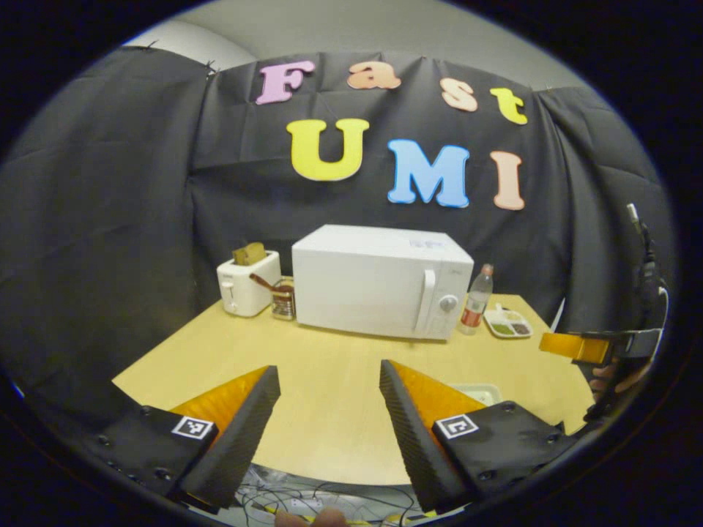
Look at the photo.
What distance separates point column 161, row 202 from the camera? 73.4 cm
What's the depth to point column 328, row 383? 43.4 cm
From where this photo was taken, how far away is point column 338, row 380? 44.7 cm
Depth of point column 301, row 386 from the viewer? 42.0 cm
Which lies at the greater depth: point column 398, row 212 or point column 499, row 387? point column 398, row 212
